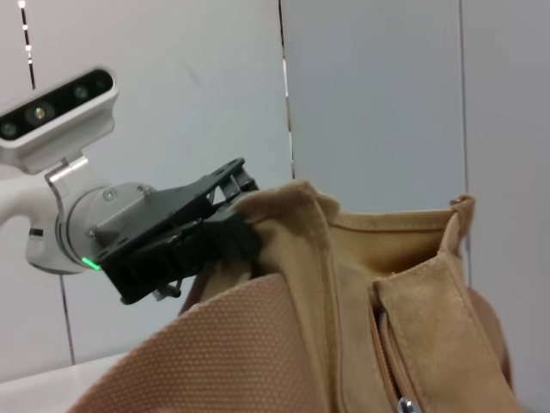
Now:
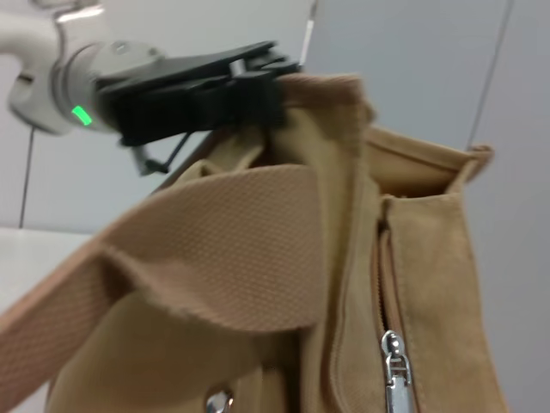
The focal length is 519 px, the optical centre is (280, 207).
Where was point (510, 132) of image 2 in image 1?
[505, 134]
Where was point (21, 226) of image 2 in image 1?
[73, 363]
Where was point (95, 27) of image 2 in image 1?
[84, 177]
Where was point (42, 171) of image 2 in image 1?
[80, 303]
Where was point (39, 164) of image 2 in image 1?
[76, 298]
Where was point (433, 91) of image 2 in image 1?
[420, 116]
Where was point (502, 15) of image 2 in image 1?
[459, 29]
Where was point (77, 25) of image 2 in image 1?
[68, 180]
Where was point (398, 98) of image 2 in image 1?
[389, 132]
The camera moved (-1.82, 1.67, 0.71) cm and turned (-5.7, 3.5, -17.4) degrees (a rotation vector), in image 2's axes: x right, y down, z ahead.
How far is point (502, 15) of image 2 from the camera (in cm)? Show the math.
In image 1: (459, 29)
Lens distortion: small
With the camera's turn undone = (459, 29) rotated by (5.7, -3.5, 17.4) degrees = (483, 33)
Shift in x = 483 - 502 = -19 px
Pixels from centre = 483 - 280 = 203 px
Depth = (focal length * move right - pixels from centre * move ahead) / shift = (519 * (-1.82) - 203 * 0.71) / (-19) = (-944.58 - 144.13) / (-19) = -1088.71 / (-19) = 57.3 cm
